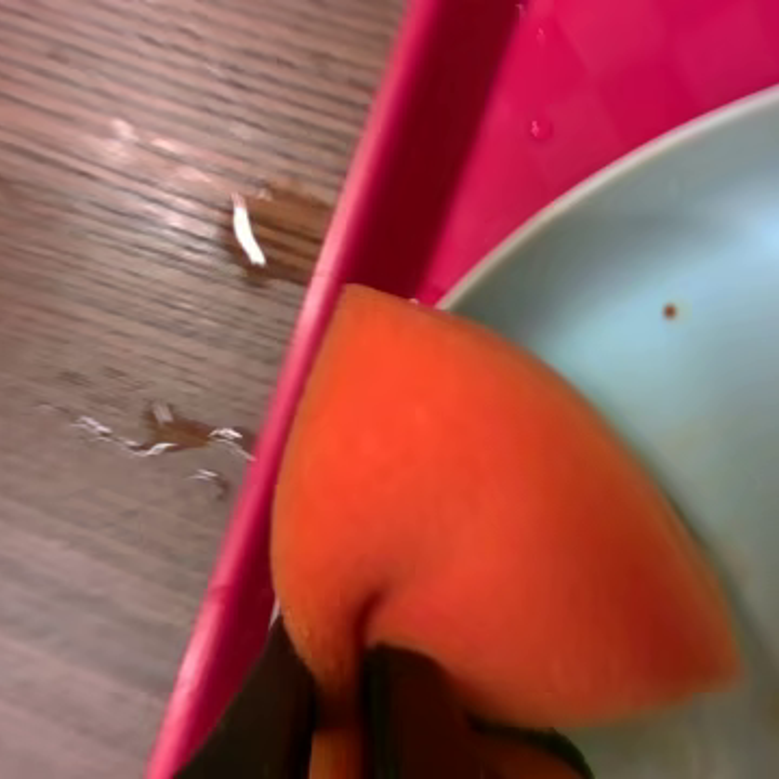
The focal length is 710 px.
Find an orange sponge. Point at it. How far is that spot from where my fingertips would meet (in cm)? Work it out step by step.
Where the fingertips would meet: at (340, 640), depth ≈ 9.5 cm
Orange sponge: at (483, 548), depth ≈ 8.8 cm
Ahead = object depth − fingertip depth = 8.8 − 9.5 = -0.7 cm
Right of the fingertips ≈ 1.8 cm
Down from the fingertips ≈ -1.4 cm
Total distance = √(ahead² + right² + down²) = √((-0.7)² + 1.8² + (-1.4)²) = 2.4 cm
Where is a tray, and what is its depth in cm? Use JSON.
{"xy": [535, 85], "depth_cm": 11.0}
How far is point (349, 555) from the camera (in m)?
0.084
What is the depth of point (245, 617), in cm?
11.4
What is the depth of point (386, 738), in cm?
6.4
